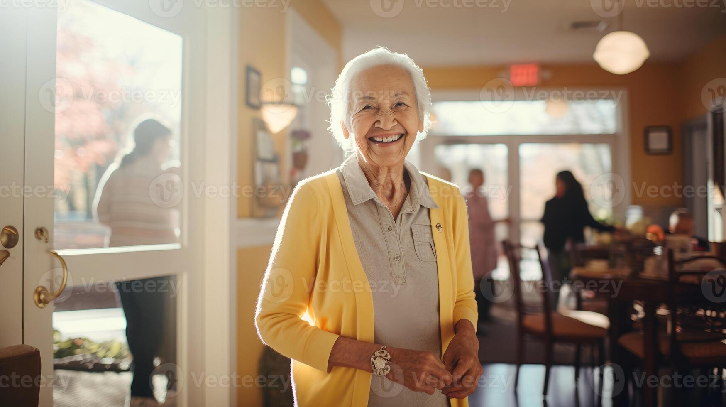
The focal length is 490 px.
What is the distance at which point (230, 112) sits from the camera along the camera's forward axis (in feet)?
8.45

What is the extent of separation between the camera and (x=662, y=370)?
3.81 metres

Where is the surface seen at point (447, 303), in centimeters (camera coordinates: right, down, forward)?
(22, 25, 124)

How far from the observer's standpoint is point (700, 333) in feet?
8.69

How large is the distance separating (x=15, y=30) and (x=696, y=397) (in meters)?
4.16

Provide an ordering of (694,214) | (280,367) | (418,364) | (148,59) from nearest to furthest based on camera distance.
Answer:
(418,364)
(148,59)
(280,367)
(694,214)

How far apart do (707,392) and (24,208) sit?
12.3 ft

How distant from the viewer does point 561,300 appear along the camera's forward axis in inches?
264

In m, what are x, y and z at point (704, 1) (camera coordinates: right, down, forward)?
(3.00, -1.77, 4.29)

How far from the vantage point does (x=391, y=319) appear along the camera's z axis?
1.18m

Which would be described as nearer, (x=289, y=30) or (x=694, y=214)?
(x=289, y=30)

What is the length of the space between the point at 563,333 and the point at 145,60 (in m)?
2.97

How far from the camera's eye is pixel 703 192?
574 cm

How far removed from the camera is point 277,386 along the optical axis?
290 cm

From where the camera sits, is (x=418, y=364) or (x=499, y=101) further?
(x=499, y=101)

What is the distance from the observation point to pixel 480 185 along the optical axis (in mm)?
5824

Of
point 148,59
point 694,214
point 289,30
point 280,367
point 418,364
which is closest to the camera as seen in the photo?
point 418,364

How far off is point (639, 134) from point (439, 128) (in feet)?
8.35

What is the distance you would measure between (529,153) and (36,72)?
6004 mm

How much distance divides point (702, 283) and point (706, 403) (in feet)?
3.28

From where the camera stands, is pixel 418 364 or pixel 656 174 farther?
pixel 656 174

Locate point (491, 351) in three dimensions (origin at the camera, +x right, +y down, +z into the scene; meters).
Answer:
(1.17, 1.35, 4.45)

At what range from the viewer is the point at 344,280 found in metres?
1.16
